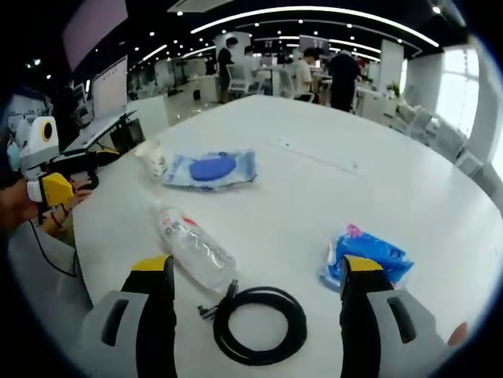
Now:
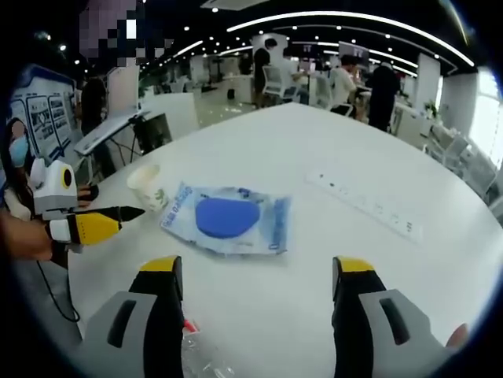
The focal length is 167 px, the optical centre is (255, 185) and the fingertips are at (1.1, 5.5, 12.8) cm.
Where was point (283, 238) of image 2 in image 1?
[254, 171]
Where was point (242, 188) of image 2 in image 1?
[221, 152]
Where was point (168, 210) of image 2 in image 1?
[168, 172]
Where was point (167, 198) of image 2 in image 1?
[166, 165]
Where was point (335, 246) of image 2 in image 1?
[299, 183]
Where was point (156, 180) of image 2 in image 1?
[158, 150]
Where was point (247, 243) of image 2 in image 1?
[229, 178]
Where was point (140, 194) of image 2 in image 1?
[147, 161]
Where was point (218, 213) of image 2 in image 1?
[206, 167]
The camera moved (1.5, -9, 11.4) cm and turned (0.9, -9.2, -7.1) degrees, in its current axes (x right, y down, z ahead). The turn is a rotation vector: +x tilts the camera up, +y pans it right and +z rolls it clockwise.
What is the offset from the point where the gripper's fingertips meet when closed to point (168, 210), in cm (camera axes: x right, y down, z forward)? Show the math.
Match in image 1: (168, 172)
Lens distortion: too large to triangulate
Depth by eye: about 26.5 cm
Right of the camera: about -15.4 cm
Down from the camera: about 4.5 cm
Offset = (right, down, depth) - fingertips = (-15.4, 4.5, 26.5) - (1.1, 5.5, 12.8) = (-16.5, -1.0, 13.7) cm
Between the fingers? no
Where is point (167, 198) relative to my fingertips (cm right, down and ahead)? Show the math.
Match in image 1: (166, 165)
Lens distortion: too large to triangulate
Depth by eye: about 28.5 cm
Right of the camera: about -16.8 cm
Down from the camera: about 2.5 cm
Offset = (right, down, depth) - fingertips = (-16.8, 2.5, 28.5) - (1.1, 5.5, 12.8) = (-17.9, -3.0, 15.7) cm
Between the fingers? no
